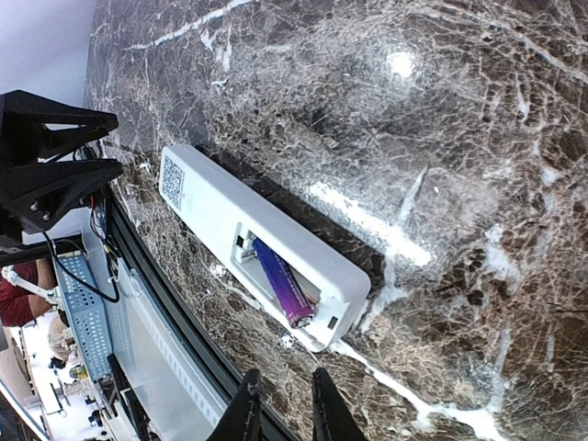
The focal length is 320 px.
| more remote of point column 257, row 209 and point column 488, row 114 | point column 257, row 209 |
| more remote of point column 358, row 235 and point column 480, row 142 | point column 358, row 235 |
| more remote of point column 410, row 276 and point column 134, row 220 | point column 134, row 220 |
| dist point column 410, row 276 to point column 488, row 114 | 6.1 cm |
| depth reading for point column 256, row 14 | 13.6 cm |
